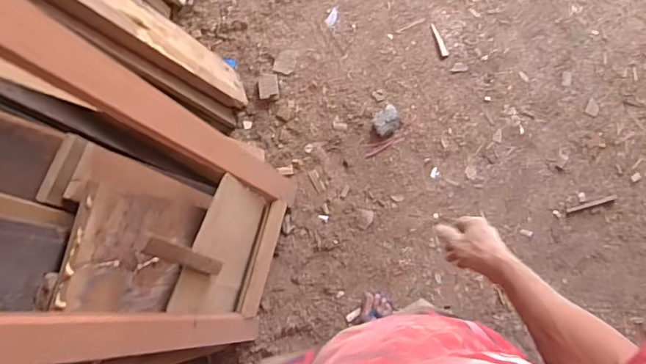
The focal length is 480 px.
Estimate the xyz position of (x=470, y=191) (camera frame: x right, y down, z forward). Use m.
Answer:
(0.461, 0.029, 1.504)

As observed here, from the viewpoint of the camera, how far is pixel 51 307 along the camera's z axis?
792 mm

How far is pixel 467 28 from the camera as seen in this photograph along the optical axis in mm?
1594

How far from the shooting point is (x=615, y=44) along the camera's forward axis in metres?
1.584

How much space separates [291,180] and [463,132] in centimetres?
56.7

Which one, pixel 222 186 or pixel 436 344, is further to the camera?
pixel 222 186

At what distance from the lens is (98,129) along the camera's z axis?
0.930m

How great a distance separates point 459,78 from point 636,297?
2.770 ft

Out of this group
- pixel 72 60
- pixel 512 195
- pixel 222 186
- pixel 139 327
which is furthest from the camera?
pixel 512 195

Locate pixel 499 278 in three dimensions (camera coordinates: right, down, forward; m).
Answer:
(0.244, 0.133, 0.666)

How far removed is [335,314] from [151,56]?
2.867ft

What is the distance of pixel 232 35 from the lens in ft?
5.258

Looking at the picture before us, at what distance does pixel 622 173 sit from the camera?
151.0 cm

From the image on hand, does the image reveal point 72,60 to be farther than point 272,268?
No

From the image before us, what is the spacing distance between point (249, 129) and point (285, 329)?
627 mm

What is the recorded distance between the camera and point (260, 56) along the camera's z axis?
5.165 feet

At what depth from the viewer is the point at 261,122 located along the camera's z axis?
1.534 m

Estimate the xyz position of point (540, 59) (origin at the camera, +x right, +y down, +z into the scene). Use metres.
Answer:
(0.710, -0.401, 1.574)

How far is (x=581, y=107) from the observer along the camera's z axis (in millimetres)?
1539

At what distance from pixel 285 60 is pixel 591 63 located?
1000 millimetres

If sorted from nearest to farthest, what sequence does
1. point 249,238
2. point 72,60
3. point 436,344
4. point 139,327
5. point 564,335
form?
point 436,344, point 564,335, point 72,60, point 139,327, point 249,238

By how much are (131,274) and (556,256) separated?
1208 millimetres
